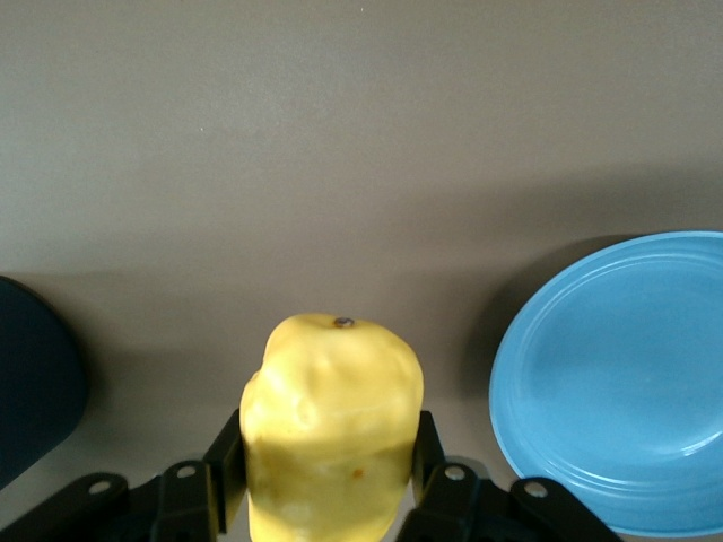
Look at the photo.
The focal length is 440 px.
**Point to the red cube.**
No red cube visible.

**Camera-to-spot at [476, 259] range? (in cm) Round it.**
27 cm.

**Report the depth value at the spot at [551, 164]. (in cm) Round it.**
25 cm.

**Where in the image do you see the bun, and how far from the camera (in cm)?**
No bun in view.

